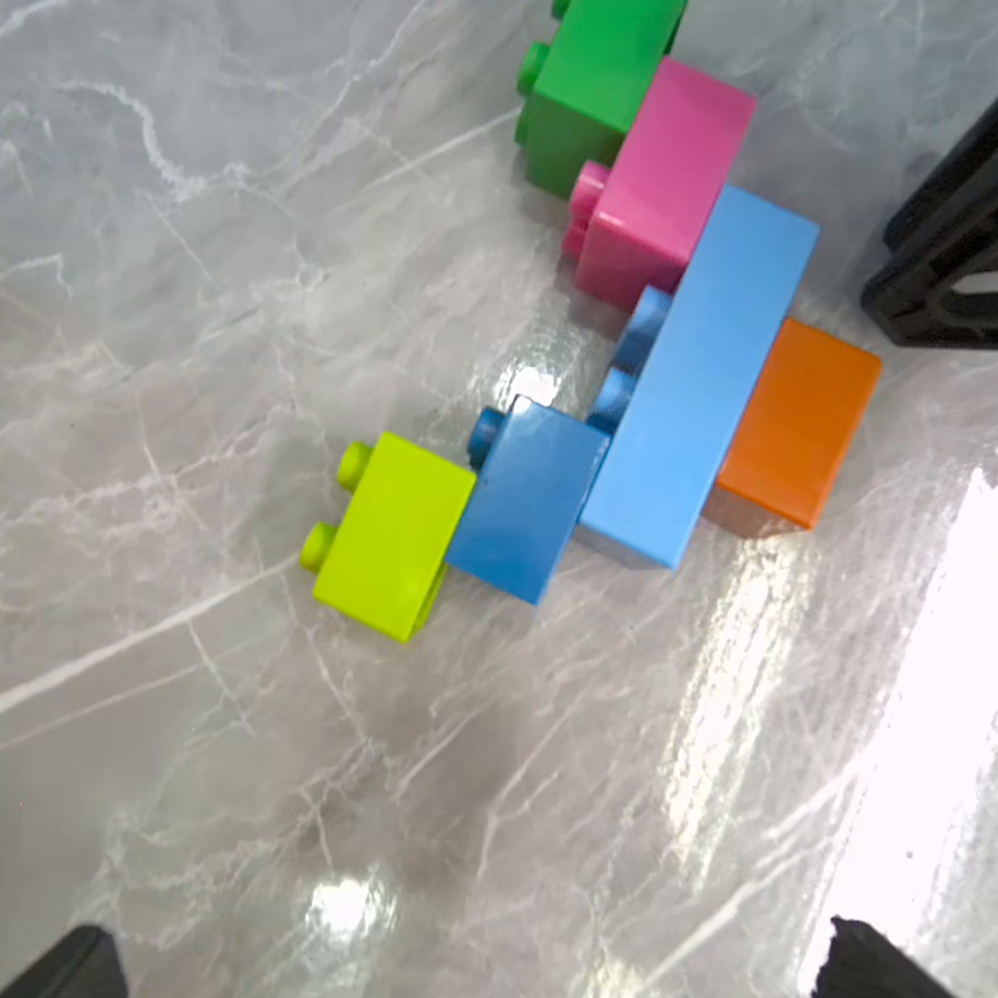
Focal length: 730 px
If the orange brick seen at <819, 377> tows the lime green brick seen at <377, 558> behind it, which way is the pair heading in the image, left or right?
Right
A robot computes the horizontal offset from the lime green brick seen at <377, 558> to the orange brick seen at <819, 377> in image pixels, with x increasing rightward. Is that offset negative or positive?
Positive
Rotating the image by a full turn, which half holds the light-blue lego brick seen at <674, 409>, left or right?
Right
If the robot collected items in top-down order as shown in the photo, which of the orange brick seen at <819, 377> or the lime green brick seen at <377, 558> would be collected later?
The lime green brick
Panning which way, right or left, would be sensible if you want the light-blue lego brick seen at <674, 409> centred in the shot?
Right
